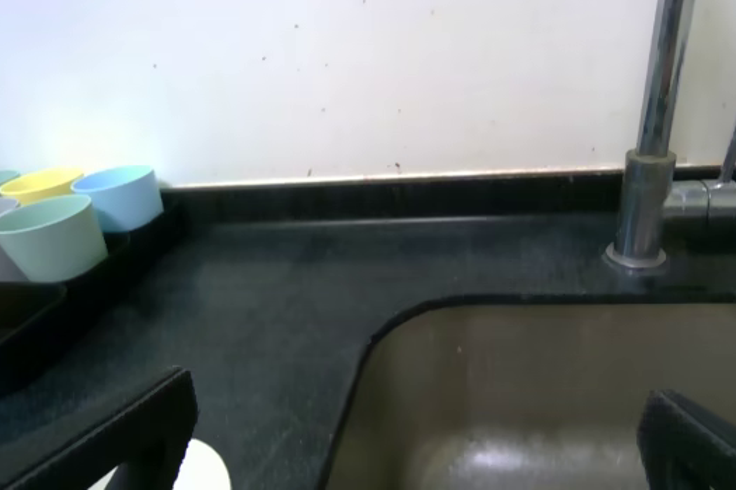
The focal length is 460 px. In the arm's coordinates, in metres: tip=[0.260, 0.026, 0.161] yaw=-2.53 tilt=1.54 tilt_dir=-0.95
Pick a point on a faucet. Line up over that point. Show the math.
Faucet: at (658, 126)
Spot straight below the gripper: below the image
Gap right in the image ≈ 0.176 m
Gap up in the image ≈ 0.289 m
Image right, in the arm's axes = (cos(yaw), sin(yaw)) = (cos(-2.53), sin(-2.53)) = (-0.819, -0.574)
Image up, in the arm's axes = (-sin(yaw), cos(yaw)) = (0.574, -0.819)
Move = gap right · image right + gap up · image up = 0.176 · (-0.819, -0.574) + 0.289 · (0.574, -0.819) = (0.022, -0.338) m
New position = tip + move = (0.260, 0.026) + (0.022, -0.338) = (0.282, -0.312) m
Distance to move = √(0.022² + (-0.338)²) = 0.339 m
Lined up already (within 0.02 m)? 0.339 ≥ 0.02, so no
